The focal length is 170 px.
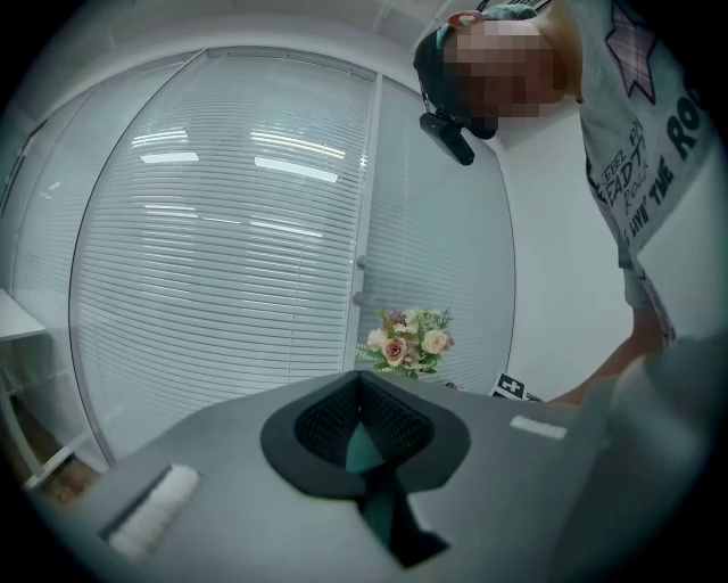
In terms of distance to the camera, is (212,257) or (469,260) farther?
(469,260)

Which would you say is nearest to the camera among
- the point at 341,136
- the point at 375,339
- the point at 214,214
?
the point at 375,339

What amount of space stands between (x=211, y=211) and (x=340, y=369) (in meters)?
0.612

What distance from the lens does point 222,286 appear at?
38.9cm

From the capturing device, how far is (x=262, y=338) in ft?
1.396

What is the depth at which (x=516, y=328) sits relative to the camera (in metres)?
0.910

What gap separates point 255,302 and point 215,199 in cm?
33.0

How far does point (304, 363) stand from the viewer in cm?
46.6

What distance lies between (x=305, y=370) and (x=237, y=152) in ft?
2.385

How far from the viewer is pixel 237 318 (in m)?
0.402

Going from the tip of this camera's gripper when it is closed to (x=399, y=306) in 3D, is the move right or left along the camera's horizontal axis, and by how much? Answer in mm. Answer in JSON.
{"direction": "right", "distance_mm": 121}

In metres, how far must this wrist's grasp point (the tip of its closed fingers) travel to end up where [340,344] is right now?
0.420

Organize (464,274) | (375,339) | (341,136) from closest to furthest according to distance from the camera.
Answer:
(375,339), (341,136), (464,274)

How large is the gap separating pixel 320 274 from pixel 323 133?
535 mm

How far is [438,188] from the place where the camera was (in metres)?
0.686

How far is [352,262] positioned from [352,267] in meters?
0.014

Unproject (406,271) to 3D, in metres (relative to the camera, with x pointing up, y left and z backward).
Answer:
(0.063, -0.157, -0.598)

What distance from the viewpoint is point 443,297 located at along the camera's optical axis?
0.661 meters

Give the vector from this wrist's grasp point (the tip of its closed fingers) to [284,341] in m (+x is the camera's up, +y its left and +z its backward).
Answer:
(-0.093, 0.227, -0.339)

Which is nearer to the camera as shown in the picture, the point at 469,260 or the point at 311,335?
the point at 311,335

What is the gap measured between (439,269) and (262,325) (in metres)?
0.657

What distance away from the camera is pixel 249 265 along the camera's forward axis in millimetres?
418

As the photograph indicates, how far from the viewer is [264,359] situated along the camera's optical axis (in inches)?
16.72

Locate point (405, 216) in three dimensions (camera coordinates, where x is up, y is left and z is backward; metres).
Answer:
(0.273, -0.161, -0.608)

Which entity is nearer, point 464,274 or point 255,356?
point 255,356

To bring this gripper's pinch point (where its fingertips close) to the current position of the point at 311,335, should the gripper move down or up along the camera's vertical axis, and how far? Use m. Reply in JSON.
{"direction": "down", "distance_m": 0.080}

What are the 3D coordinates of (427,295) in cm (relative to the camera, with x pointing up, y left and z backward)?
(-2.4, -24.6, -63.0)
